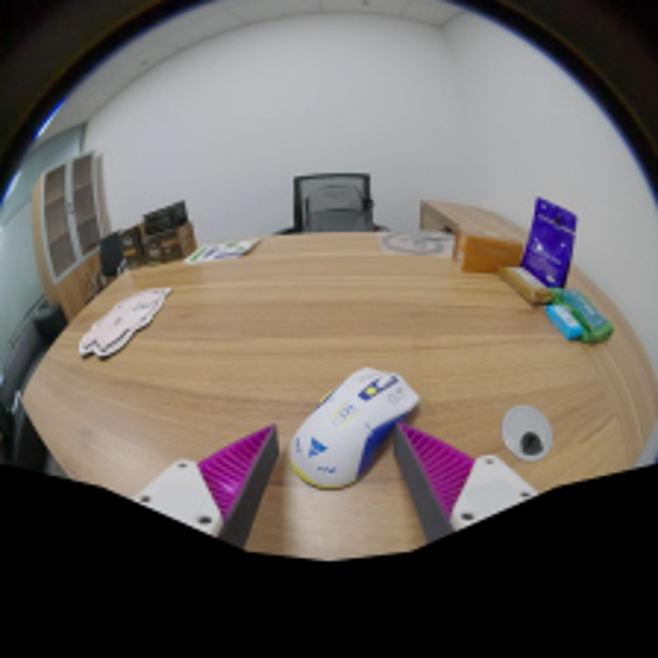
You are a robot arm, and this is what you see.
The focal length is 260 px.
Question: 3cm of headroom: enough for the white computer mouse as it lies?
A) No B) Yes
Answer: A

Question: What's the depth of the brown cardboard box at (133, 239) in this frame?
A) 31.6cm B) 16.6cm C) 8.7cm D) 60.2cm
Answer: D

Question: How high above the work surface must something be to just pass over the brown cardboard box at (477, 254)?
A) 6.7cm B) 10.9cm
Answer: A

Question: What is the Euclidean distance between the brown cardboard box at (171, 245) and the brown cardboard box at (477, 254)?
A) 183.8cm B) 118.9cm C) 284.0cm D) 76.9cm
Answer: D

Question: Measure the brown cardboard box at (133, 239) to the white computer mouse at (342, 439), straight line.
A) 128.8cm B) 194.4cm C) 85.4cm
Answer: C

